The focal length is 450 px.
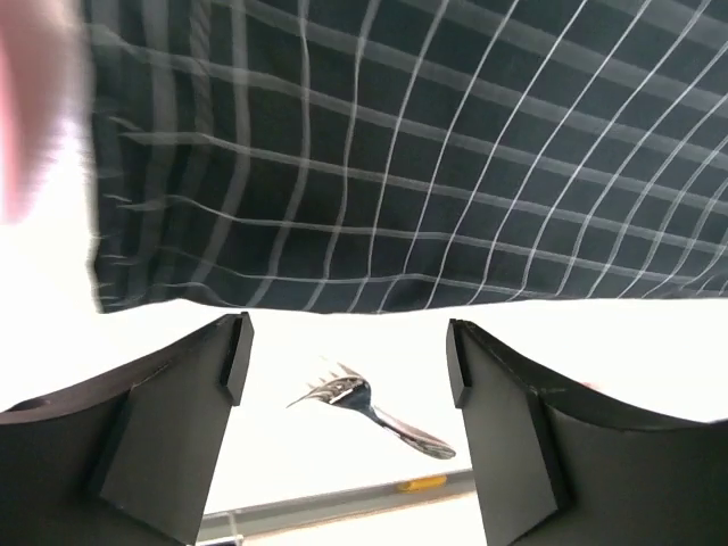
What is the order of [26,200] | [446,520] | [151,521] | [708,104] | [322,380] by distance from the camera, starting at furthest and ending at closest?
[446,520]
[322,380]
[708,104]
[26,200]
[151,521]

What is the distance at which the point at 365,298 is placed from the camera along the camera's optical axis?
186mm

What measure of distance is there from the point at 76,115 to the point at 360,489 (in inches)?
12.65

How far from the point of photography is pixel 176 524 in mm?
102

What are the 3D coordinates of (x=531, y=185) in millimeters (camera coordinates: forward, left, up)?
(170, -64, 35)

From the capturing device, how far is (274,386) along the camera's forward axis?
231 mm

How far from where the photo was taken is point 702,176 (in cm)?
18.9

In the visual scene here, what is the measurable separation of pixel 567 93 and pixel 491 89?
0.028 metres

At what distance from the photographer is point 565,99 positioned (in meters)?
0.147

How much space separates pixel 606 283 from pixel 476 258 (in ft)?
0.275

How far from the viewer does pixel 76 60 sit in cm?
11.5

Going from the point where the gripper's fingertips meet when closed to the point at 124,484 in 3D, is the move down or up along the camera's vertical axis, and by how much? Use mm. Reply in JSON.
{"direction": "down", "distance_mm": 20}

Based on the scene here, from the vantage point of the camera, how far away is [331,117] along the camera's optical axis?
0.442 feet

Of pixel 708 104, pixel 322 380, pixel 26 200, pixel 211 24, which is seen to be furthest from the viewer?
pixel 322 380

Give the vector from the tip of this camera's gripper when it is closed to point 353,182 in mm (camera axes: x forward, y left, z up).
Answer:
(3, -2, 49)

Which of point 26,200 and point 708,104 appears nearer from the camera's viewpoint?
point 26,200

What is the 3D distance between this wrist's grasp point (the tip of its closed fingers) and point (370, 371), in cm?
9.9

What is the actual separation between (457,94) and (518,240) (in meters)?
0.076

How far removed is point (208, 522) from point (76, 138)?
0.298m

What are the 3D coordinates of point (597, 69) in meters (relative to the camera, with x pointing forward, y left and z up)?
(0.142, -0.075, 0.067)

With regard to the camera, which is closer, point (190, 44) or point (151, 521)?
point (151, 521)

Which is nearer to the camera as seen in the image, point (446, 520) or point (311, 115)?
point (311, 115)

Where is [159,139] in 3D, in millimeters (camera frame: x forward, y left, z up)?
(131, 60, 41)

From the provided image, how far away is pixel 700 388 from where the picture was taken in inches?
14.79

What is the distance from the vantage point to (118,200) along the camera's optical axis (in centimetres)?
13.9

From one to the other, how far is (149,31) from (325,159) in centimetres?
5.8

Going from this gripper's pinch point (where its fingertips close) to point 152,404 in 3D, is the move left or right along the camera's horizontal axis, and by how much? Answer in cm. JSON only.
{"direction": "left", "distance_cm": 3.7}
